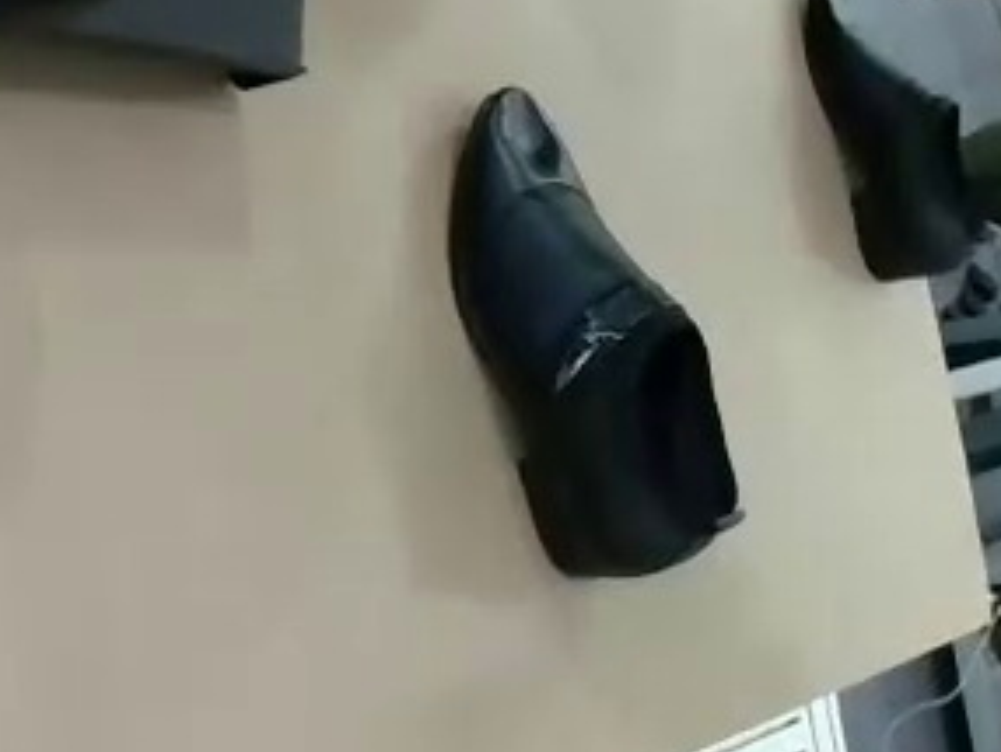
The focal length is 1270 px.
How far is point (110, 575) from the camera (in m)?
0.496
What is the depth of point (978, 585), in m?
1.035
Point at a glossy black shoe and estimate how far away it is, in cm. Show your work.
Position in the image: (593, 362)
Edges: (497, 93), (667, 567)
Size in pixels = sqrt((667 - 497)^2 + (567 - 93)^2) = 504 px
True size: about 26.9 cm
Depth = focal length * true size / size in pixels = 1270 * 26.9 / 504 = 67.8 cm
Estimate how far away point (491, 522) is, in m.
0.653
